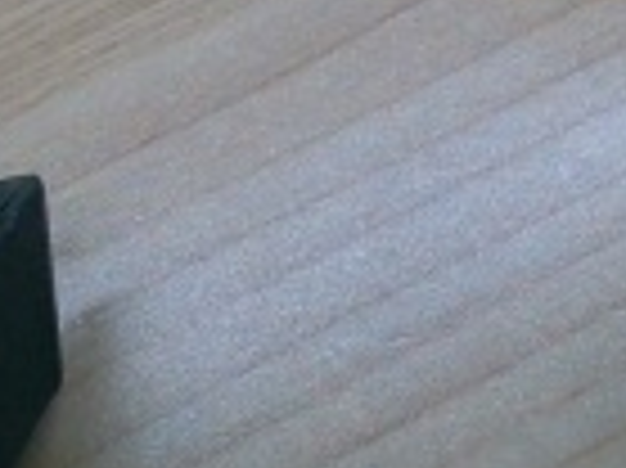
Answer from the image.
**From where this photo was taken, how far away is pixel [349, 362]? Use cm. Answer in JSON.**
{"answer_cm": 10.6}

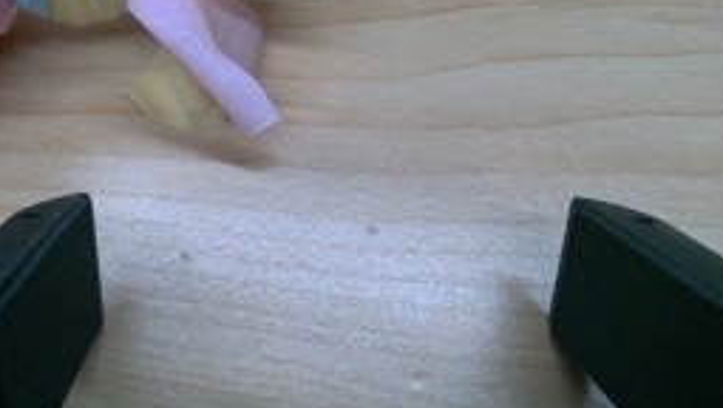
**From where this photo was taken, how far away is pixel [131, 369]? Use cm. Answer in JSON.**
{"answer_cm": 9.4}

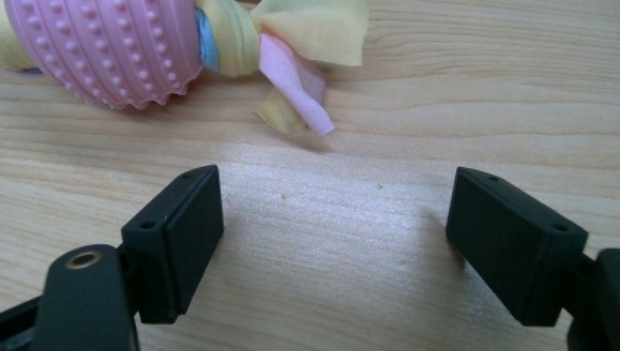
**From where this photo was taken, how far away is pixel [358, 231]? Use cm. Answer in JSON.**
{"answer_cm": 10.2}

